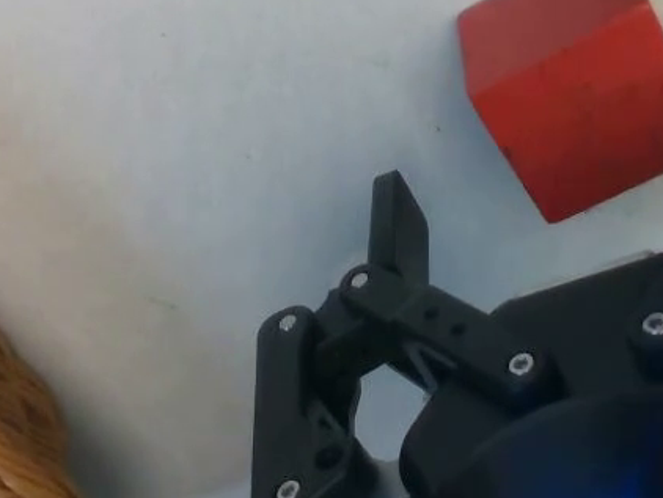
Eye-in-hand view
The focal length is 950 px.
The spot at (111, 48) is 0.0 centimeters above the tabletop.
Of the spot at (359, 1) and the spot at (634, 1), the spot at (634, 1) is higher.
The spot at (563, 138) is 5.0 centimeters above the tabletop.
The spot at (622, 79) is 5.0 centimeters above the tabletop.
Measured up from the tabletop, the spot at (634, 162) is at 5.0 centimeters.
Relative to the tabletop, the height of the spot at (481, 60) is 3.5 centimeters.
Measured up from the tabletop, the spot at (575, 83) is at 5.0 centimeters.
